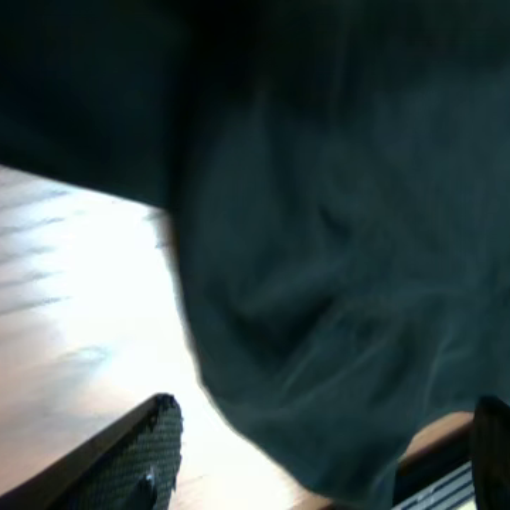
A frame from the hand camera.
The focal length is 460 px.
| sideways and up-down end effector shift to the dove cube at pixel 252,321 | not in the image |
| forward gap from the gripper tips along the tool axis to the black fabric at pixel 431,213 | 0.10 meters |
